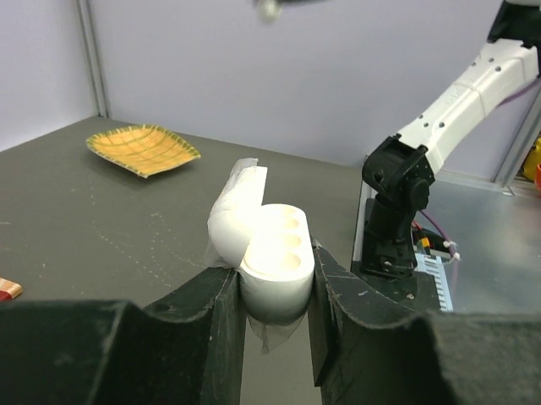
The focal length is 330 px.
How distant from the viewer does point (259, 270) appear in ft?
0.32

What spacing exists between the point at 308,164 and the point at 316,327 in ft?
2.15

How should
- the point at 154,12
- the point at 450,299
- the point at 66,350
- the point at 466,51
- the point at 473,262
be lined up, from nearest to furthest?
the point at 66,350, the point at 450,299, the point at 473,262, the point at 466,51, the point at 154,12

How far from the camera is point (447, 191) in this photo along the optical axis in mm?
685

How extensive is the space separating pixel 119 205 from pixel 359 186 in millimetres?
444

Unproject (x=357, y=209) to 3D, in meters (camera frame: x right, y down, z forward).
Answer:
(0.149, 0.012, 0.592)

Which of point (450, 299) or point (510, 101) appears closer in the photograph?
point (450, 299)

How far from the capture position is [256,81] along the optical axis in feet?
2.51

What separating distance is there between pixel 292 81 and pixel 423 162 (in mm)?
423

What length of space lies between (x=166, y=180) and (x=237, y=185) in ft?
1.75

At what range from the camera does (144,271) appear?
420 millimetres

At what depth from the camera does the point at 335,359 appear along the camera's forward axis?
63mm

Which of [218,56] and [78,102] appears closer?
[218,56]

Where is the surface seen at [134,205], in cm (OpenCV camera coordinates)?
(-22.9, 0.4, 53.9)

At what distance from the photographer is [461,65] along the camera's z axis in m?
0.64

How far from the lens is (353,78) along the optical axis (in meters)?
0.71

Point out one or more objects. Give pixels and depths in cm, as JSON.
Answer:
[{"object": "case", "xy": [275, 261], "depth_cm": 10.2}]

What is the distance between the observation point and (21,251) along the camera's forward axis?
1.404 feet
